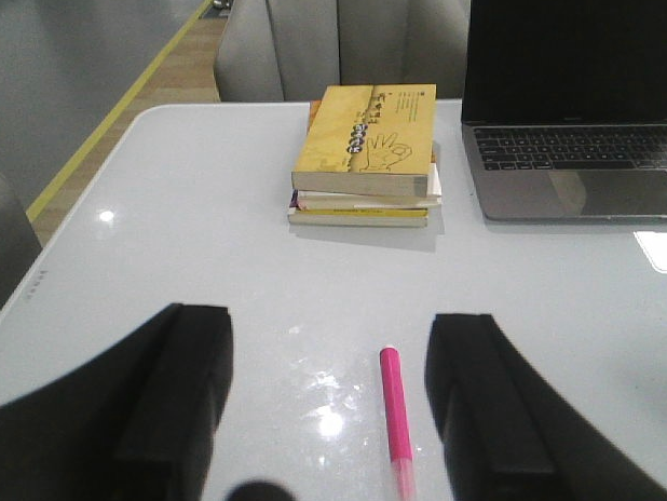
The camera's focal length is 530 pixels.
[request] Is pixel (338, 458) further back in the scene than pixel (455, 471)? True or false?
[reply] True.
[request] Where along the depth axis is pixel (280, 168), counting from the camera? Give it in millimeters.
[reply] 678 millimeters.
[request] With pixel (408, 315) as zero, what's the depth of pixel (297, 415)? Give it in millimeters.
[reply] -69 millimeters.
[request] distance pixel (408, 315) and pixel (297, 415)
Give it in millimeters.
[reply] 137 millimeters.
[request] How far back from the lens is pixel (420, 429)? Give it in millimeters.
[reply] 405 millimeters.
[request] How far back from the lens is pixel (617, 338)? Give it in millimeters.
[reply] 458 millimeters.
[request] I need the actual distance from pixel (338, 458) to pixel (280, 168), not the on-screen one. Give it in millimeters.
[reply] 390 millimeters.
